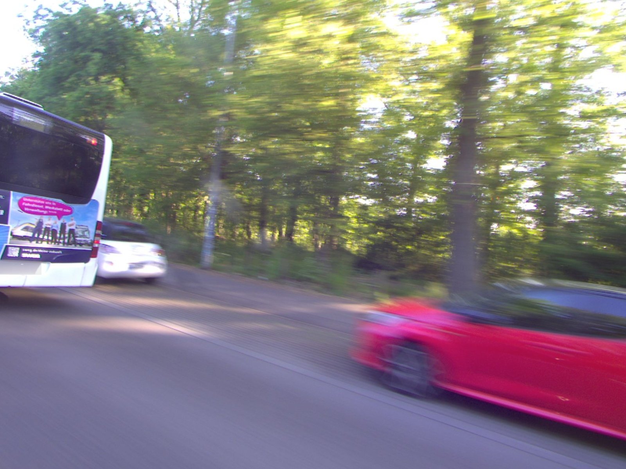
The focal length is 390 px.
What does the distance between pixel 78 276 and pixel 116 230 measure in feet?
2.79

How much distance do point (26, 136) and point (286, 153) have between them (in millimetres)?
8081

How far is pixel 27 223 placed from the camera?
4.85 meters

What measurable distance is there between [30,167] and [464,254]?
829cm

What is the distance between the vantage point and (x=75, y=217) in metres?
5.35

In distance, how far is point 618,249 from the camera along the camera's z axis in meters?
8.64

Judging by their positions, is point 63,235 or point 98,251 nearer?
point 63,235

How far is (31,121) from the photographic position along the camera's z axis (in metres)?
4.79

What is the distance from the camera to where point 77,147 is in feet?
17.7

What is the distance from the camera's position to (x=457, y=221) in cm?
910

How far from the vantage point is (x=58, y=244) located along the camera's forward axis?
16.9 feet

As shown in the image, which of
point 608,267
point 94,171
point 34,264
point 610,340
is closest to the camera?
point 610,340

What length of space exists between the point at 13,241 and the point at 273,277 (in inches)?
296

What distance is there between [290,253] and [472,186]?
18.7 ft

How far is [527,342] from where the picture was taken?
153 inches

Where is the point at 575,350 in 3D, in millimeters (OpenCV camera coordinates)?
(2501, 1066, 3677)

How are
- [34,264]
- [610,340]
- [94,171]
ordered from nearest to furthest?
1. [610,340]
2. [34,264]
3. [94,171]

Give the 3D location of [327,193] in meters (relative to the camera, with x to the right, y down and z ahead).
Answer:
(0.44, -1.22, 11.90)

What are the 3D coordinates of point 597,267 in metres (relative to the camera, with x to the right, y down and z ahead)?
(6.22, 0.70, 8.51)

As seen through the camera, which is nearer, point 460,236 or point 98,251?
point 98,251

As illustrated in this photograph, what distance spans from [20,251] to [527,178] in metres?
12.8

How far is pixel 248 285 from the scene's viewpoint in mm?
10717

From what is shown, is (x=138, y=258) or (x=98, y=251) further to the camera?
(x=138, y=258)
